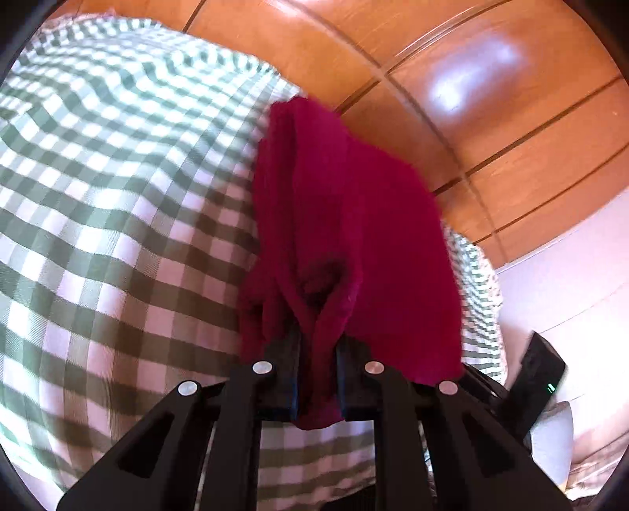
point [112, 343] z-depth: 7.7 cm.
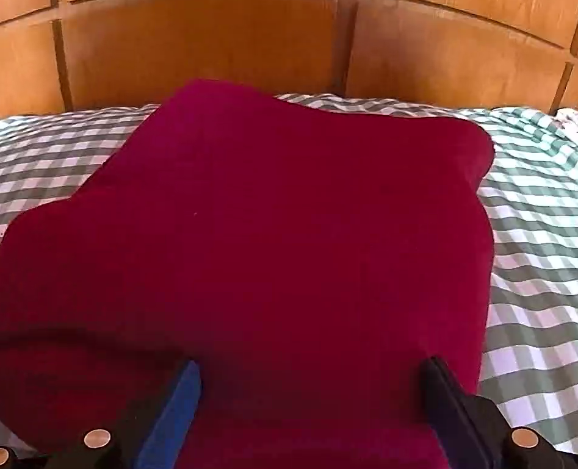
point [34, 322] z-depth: 11.4 cm.
